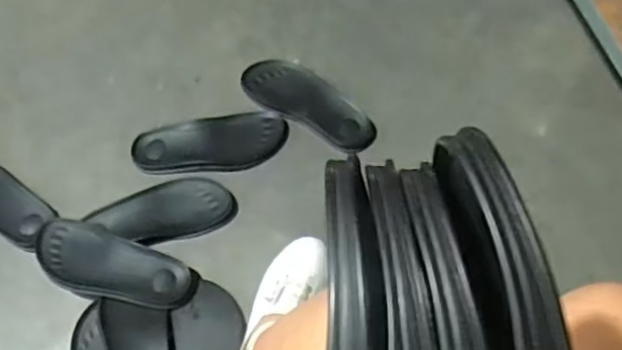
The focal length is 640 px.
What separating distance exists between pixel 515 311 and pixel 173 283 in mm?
712

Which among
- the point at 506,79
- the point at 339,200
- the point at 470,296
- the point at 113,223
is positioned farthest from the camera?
the point at 506,79

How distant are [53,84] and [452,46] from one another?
66.7cm

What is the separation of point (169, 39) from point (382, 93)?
0.381 meters

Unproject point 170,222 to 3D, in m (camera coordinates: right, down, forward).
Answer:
(-0.209, 0.070, 0.945)

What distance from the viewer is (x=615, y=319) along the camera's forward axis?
0.384 metres

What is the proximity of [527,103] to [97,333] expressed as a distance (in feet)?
2.344

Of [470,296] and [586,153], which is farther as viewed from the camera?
[586,153]

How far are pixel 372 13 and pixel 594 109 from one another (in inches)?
15.37

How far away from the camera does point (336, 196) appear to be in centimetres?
23.6

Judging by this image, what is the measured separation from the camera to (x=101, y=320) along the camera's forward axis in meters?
0.837

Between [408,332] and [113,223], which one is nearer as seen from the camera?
[408,332]

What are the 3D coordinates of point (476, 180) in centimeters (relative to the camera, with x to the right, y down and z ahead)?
(5.5, 0.2, 21.0)

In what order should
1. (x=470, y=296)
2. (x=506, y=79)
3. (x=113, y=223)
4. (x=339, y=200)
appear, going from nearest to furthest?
(x=470, y=296), (x=339, y=200), (x=113, y=223), (x=506, y=79)

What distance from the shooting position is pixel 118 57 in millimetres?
1088

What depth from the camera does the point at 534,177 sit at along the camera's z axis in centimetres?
93.8

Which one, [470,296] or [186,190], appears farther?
[186,190]

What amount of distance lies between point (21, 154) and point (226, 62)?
0.356m

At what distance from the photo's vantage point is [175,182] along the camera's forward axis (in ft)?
3.103

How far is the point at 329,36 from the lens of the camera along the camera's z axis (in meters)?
1.078

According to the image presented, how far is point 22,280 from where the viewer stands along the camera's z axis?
2.905 feet

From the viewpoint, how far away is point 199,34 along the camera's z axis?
109.1 centimetres

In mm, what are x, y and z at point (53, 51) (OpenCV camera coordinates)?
(-444, -213, 1093)
